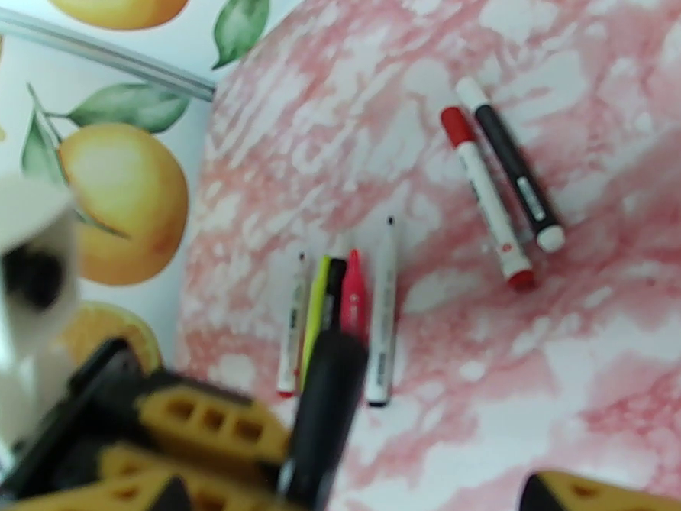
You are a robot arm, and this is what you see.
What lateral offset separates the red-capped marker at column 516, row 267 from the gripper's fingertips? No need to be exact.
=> 3 inches right.
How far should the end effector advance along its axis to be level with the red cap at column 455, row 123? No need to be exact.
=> Approximately 11 inches.
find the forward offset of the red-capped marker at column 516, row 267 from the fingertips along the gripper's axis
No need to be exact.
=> Approximately 7 inches.
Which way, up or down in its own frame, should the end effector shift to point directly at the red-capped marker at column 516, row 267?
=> Down.
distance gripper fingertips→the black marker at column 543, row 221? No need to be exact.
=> Approximately 8 inches.
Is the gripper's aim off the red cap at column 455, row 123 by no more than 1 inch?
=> Nope.
